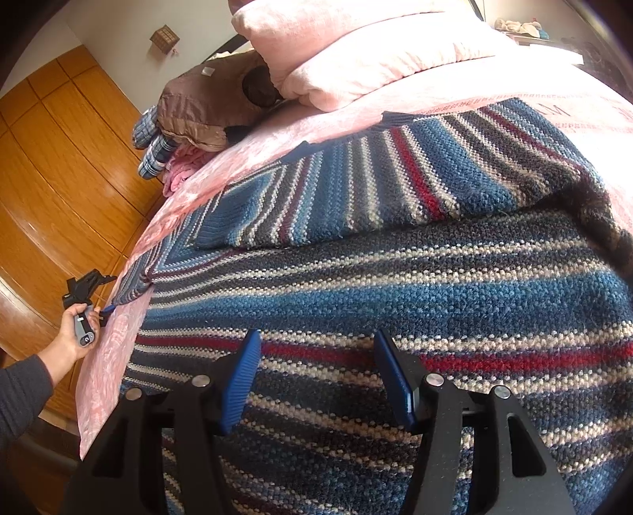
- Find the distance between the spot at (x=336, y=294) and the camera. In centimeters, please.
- 16.1 centimeters
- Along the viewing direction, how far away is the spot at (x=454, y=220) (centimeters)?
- 14.2 centimeters
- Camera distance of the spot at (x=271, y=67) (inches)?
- 17.9 inches
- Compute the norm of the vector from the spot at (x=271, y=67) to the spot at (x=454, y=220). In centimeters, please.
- 61.9 centimeters
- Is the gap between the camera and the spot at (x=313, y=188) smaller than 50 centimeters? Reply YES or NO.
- YES
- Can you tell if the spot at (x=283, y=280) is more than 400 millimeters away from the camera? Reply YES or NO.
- NO
